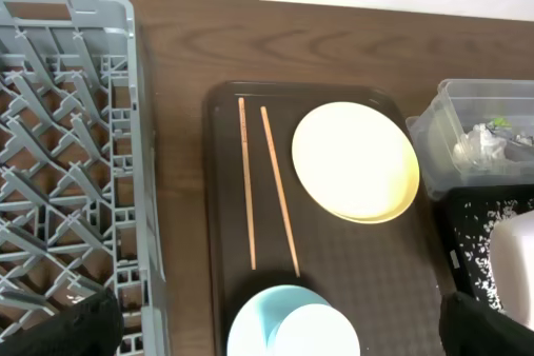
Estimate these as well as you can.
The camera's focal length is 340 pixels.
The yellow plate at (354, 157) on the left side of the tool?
No.
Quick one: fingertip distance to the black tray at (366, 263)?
357 mm.
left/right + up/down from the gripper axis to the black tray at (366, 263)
Right 110 mm and down 200 mm.
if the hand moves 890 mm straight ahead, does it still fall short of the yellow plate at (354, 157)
No.
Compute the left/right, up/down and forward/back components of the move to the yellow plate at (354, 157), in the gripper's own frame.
Right 108 mm, down 100 mm and forward 386 mm.
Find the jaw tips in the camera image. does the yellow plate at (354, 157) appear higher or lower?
Higher.
